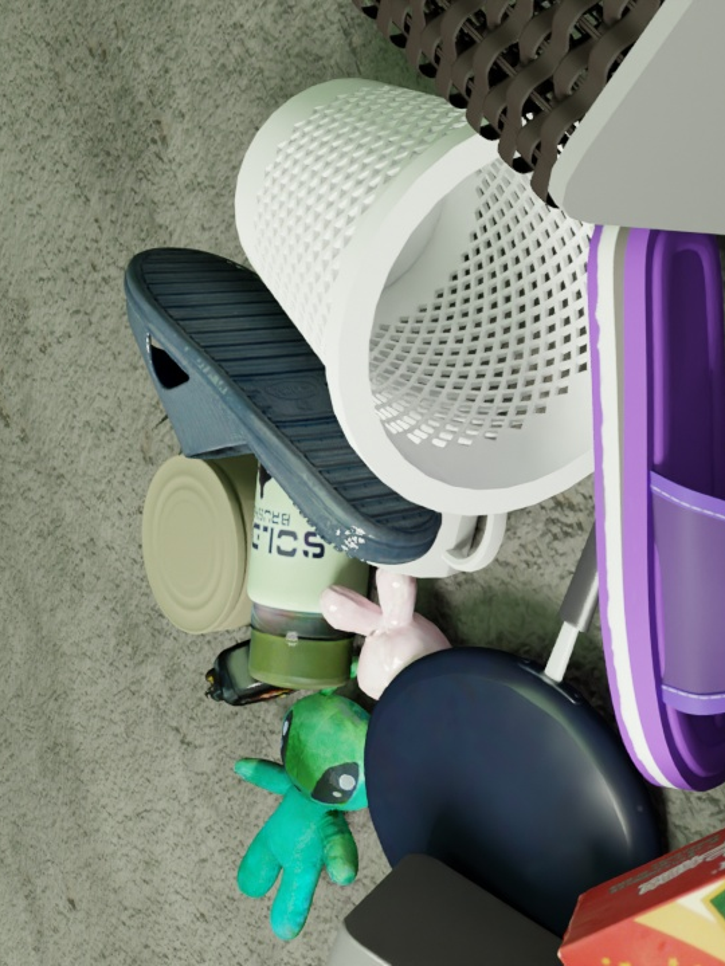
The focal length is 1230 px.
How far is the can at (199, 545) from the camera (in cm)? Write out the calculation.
Edge pixels: (202, 459), (194, 635)
True size across the view ≈ 12.3 cm
Size in pixels = √((202 - 194)² + (635 - 459)²) = 176 px
Depth = focal length · true size / size in pixels = 1230 · 12.3 / 176 = 86.0 cm
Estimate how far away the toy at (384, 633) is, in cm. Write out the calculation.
Edge pixels: (326, 589), (383, 692)
True size across the view ≈ 7.2 cm
Size in pixels = √((383 - 326)² + (692 - 589)²) = 118 px
Depth = focal length · true size / size in pixels = 1230 · 7.2 / 118 = 75.1 cm
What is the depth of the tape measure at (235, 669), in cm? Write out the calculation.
Edge pixels: (205, 691), (292, 691)
True size across the view ≈ 6.0 cm
Size in pixels = 292 - 205 = 87 px
Depth = focal length · true size / size in pixels = 1230 · 6.0 / 87 = 84.8 cm
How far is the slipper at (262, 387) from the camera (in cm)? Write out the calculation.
Edge pixels: (144, 250), (383, 565)
True size across the view ≈ 21.8 cm
Size in pixels = √((383 - 144)² + (565 - 250)²) = 395 px
Depth = focal length · true size / size in pixels = 1230 · 21.8 / 395 = 67.9 cm
